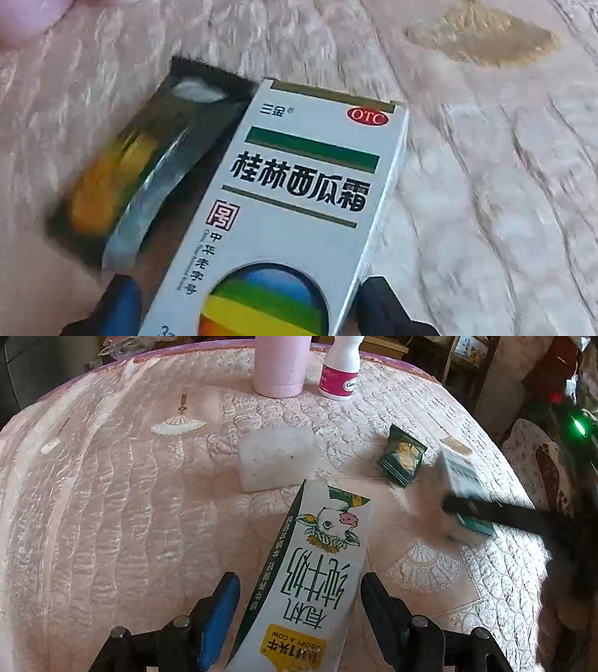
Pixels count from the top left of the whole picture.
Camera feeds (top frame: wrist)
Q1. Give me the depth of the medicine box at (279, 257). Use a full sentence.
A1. The camera depth at the medicine box at (279, 257) is 4 inches.

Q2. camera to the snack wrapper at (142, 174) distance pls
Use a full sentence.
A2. The image puts the snack wrapper at (142, 174) at a depth of 5 inches.

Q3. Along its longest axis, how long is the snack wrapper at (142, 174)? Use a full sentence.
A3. At full length, the snack wrapper at (142, 174) measures close to 3 inches.

